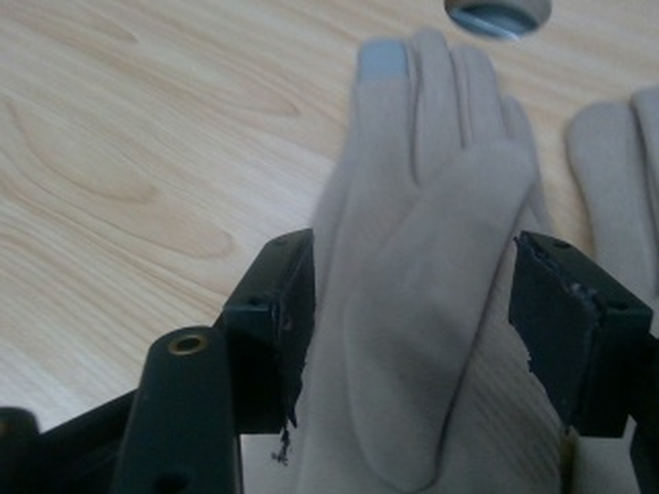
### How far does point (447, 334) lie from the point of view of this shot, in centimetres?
approximately 12.1 centimetres

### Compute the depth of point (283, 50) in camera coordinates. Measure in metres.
approximately 0.208 metres

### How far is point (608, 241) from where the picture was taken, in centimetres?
approximately 14.2 centimetres

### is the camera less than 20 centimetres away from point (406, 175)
yes

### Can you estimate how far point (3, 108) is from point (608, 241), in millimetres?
approximately 258 millimetres

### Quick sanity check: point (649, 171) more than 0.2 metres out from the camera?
no

